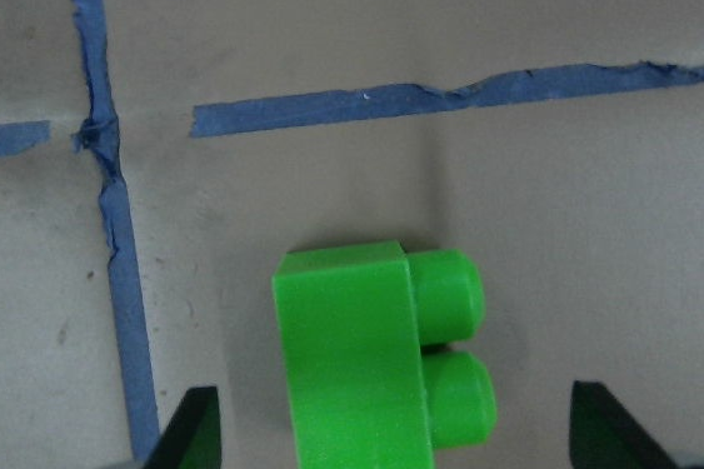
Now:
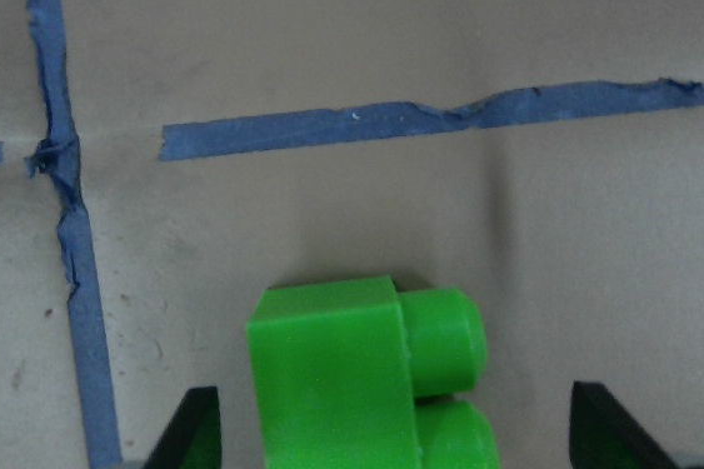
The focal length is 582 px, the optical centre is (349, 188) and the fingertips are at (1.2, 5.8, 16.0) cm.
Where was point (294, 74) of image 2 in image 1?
[311, 59]
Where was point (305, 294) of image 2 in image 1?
[322, 256]
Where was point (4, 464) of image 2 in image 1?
[50, 412]
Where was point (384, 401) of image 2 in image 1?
[394, 346]
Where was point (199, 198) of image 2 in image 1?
[226, 171]
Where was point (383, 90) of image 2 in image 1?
[391, 73]
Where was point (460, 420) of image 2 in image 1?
[461, 367]
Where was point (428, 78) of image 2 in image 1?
[431, 62]
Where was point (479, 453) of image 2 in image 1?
[478, 395]
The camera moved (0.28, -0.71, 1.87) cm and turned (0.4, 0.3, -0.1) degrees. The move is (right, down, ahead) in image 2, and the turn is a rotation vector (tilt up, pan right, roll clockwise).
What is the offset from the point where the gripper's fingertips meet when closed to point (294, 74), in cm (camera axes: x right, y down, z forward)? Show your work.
Same point in image 1: (311, 59)
Lens distortion: small
Without the rotation = (311, 59) rotated by (-0.4, -0.3, 0.1) degrees = (308, 63)
Shift in x = 308 - 294 = 14 px
Pixels from centre = 308 - 349 = -41 px
Depth = (focal length × move right - pixels from centre × move ahead) / shift = (582 × 0.28 - (-41) × 1.87) / 14 = (162.96 - (-76.67)) / 14 = 239.63 / 14 = 17.1 cm
Right of the camera = (x - centre x) × depth / focal length = (294 - 349) × 17.1 / 582 = -1.6 cm
Down from the camera = (y - centre y) × depth / focal length = (74 - 188) × 17.1 / 582 = -3.3 cm
From the fingertips = (right, down, depth) - fingertips = (-1.6, -3.3, 17.1) - (1.2, 5.8, 16.0) = (-2.8, -9.1, 1.1) cm
Between the fingers? no
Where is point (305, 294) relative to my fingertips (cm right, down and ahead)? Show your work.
Same point in image 1: (322, 256)
Lens distortion: small
Without the rotation = (322, 256) rotated by (-0.4, -0.3, 0.1) degrees = (319, 260)
Shift in y = 260 - 294 = -34 px
Pixels from centre = 260 - 188 = 72 px
Depth = (focal length × move down - pixels from centre × move ahead) / shift = (582 × (-0.71) - 72 × 1.87) / (-34) = (-413.22 - 134.64) / (-34) = -547.86 / (-34) = 16.1 cm
Right of the camera = (x - centre x) × depth / focal length = (305 - 349) × 16.1 / 582 = -1.2 cm
Down from the camera = (y - centre y) × depth / focal length = (294 - 188) × 16.1 / 582 = 2.9 cm
From the fingertips = (right, down, depth) - fingertips = (-1.2, 2.9, 16.1) - (1.2, 5.8, 16.0) = (-2.4, -2.9, 0.1) cm
Between the fingers? no
